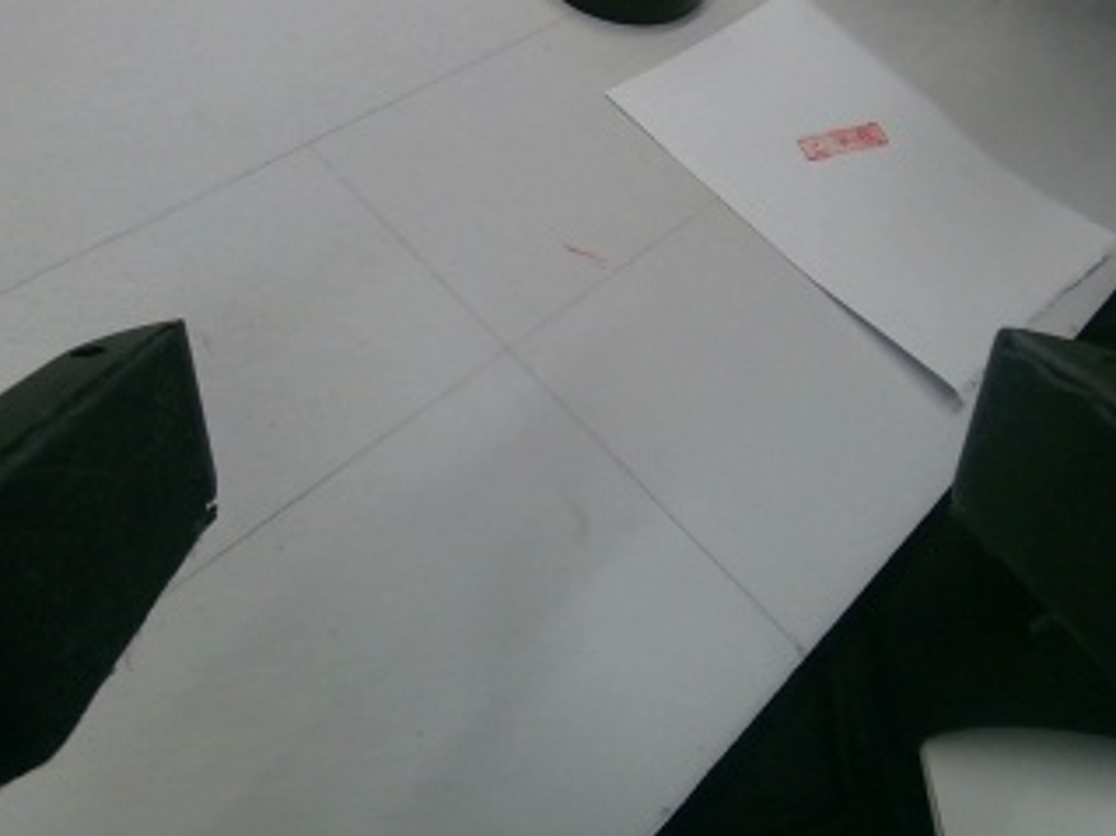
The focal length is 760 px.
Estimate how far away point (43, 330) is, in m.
0.19
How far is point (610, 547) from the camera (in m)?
0.19
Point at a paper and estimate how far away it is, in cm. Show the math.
Position in the image: (932, 239)
Endpoints: (690, 49), (1035, 313)
Apparent span = √((1035 - 690)² + (313 - 49)²) = 434 px
Real span ≈ 14.9 cm
Distance from the camera = focal length × real span / apparent span = 760 × 14.9 / 434 = 26.1 cm
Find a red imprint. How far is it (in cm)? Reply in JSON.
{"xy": [858, 138], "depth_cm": 26.9}
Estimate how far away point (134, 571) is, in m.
0.07
